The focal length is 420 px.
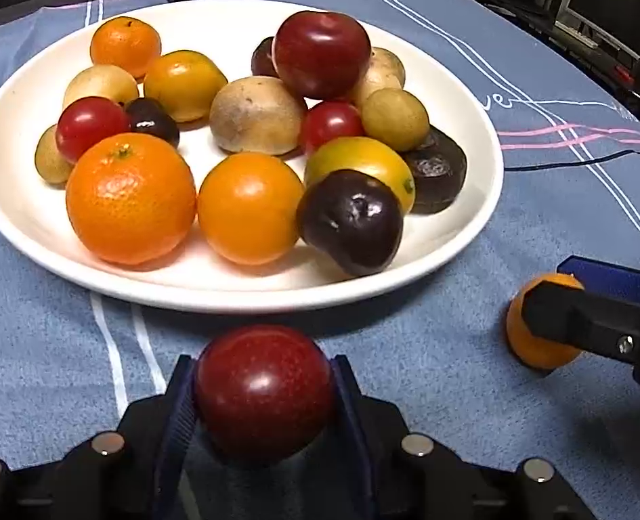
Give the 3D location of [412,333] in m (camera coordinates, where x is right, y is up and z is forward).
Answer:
(0.034, -0.026, 0.146)

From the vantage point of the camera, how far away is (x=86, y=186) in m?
0.11

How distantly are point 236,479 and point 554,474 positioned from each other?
0.08 meters

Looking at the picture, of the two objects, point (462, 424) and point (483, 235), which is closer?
point (462, 424)

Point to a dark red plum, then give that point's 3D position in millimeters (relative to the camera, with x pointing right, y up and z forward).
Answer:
[265,393], at (-12, -30, 89)

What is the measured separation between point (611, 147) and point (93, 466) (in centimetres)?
37.5

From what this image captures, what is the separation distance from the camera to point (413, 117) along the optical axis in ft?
0.50

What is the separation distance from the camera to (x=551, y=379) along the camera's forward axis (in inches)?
5.57

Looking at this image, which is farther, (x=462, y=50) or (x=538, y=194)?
(x=462, y=50)

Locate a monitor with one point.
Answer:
(620, 0)

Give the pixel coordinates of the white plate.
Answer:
(38, 230)

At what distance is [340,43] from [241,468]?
15.3 centimetres

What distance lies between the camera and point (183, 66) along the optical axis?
6.71 inches

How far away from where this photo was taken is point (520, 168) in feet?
0.74

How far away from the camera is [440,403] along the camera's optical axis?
131mm

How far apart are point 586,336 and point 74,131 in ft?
0.59

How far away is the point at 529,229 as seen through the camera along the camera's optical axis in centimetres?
19.4

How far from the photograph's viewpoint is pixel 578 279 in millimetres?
150

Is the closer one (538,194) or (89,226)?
(89,226)

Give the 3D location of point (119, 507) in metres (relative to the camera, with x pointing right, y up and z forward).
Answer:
(-0.034, -0.044, 0.057)
